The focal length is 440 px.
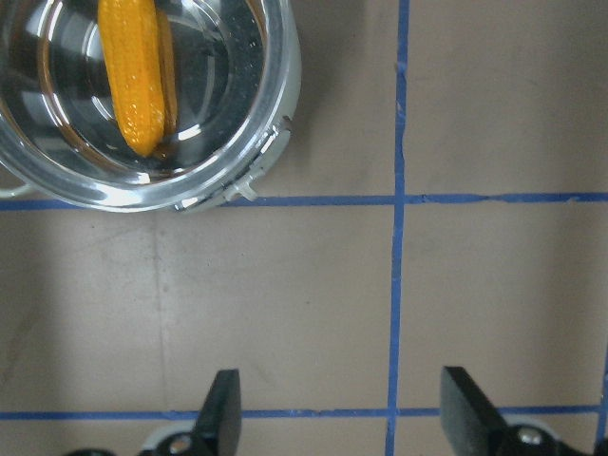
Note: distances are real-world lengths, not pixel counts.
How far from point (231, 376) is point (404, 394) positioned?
38.5cm

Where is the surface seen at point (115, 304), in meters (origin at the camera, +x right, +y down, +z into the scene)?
(-0.205, 0.084, 0.462)

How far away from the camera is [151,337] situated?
1.536 feet

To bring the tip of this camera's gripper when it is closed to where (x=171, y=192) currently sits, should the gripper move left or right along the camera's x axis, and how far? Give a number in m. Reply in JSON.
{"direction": "left", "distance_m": 0.111}

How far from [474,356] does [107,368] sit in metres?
0.396

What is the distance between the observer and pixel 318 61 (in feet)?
1.385

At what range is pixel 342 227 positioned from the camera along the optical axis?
1.472 feet

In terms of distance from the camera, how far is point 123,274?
0.457 meters

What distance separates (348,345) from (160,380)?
0.208 m

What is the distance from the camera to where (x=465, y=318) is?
46.5cm

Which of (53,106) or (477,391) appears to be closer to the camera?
(477,391)

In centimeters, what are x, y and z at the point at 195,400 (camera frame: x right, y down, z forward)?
(-12.5, 19.2, 48.0)

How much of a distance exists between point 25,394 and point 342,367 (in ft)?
1.147

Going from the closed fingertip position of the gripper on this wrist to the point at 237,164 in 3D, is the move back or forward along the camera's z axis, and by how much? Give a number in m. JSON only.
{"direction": "forward", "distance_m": 0.160}

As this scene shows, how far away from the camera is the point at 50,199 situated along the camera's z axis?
1.458ft

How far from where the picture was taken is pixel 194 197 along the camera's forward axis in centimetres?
32.1

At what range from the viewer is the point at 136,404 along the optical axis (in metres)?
0.481

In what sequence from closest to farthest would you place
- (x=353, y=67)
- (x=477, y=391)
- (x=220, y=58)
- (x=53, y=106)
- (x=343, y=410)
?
(x=477, y=391)
(x=53, y=106)
(x=220, y=58)
(x=353, y=67)
(x=343, y=410)

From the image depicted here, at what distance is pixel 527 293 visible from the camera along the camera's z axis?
1.511 ft

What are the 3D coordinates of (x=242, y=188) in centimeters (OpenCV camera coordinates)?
(-5.2, -2.8, 34.1)

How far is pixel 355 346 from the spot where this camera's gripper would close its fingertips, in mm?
320

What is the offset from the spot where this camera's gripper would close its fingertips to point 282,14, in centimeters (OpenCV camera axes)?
(-2.9, -20.4, 14.0)

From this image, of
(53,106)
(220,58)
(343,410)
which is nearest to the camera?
(53,106)

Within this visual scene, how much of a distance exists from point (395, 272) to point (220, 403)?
13.79 inches

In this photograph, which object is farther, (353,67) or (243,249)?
(243,249)

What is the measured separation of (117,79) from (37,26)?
76mm

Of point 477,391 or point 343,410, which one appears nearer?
point 477,391
